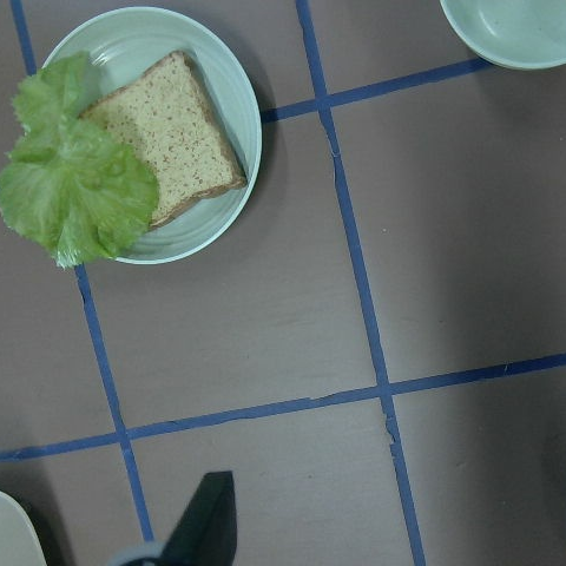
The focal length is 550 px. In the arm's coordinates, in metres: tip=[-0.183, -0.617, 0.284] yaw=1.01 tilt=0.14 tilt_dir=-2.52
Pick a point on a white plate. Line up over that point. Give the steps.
White plate: at (125, 40)
Going straight down, the gripper lands at: (418, 331)
Error right in the image ~ -0.235 m
Error up in the image ~ 0.242 m
Image right, in the arm's axes = (cos(yaw), sin(yaw)) = (cos(1.01), sin(1.01)) = (0.532, 0.847)
Image up, in the arm's axes = (-sin(yaw), cos(yaw)) = (-0.847, 0.532)
Move = error right * image right + error up * image up = -0.235 * (0.532, 0.847) + 0.242 * (-0.847, 0.532) = (-0.330, -0.070) m
Target = tip + move = (-0.183, -0.617) + (-0.330, -0.070) = (-0.513, -0.687) m
Distance to move = sqrt((-0.330)**2 + (-0.070)**2) = 0.337 m
Lined up before moving (within 0.02 m)? 0.337 >= 0.02, so no
